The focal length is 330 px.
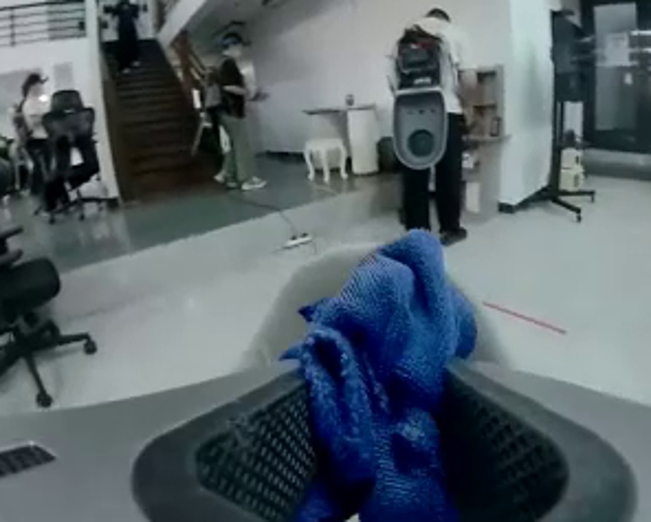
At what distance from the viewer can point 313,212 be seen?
2801mm

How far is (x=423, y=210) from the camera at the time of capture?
2198mm

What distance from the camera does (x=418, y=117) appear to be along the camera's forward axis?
1.751 metres

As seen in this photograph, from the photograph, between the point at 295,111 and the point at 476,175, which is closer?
the point at 476,175

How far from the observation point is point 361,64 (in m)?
3.585

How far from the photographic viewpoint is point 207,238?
2.351 meters

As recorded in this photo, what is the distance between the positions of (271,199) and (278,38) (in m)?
3.493

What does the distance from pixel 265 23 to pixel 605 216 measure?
5828mm

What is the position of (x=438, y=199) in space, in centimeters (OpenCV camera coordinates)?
(80.3, -42.7, 224.9)

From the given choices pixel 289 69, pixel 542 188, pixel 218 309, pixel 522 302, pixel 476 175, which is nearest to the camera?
pixel 522 302

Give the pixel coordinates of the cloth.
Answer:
(383, 419)

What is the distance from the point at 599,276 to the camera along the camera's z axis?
1665 millimetres

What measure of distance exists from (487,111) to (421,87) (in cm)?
122.2

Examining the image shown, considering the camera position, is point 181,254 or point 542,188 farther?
point 542,188

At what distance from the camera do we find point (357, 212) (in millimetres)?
3088

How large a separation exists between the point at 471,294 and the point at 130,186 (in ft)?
11.925

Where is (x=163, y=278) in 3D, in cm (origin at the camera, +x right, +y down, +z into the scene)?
(-109.4, 14.1, 224.0)

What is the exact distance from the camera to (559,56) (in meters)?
2.035
